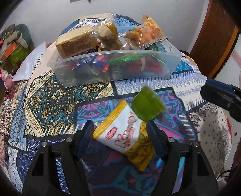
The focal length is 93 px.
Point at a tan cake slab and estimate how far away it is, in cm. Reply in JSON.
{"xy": [75, 40], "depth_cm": 12.2}
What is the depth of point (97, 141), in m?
0.119
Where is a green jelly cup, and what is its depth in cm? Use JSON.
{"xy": [146, 105], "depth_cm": 11.8}
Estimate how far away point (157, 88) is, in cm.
18.2
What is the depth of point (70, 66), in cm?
13.1
